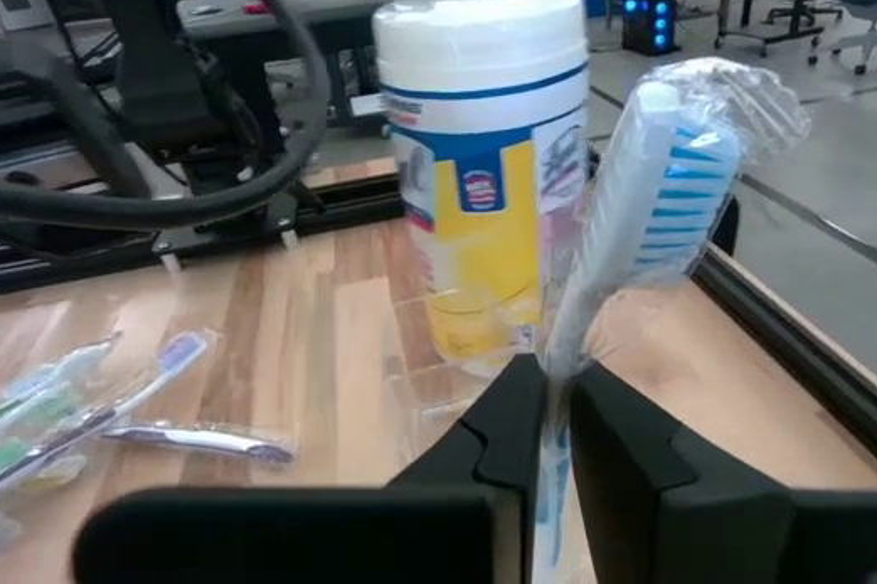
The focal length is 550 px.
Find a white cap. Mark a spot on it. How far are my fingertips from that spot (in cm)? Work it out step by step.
Where the fingertips would meet: at (554, 376), depth ≈ 10.9 cm
White cap: at (473, 37), depth ≈ 24.2 cm
Forward = object depth − fingertip depth = 24.2 − 10.9 = 13.3 cm
Right of the fingertips ≈ -2.3 cm
Down from the fingertips ≈ -12.7 cm
Distance = √(forward² + right² + down²) = √(13.3² + (-2.3)² + (-12.7)²) = 18.5 cm
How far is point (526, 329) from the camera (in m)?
0.323
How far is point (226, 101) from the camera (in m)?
0.454
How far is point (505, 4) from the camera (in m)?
0.249
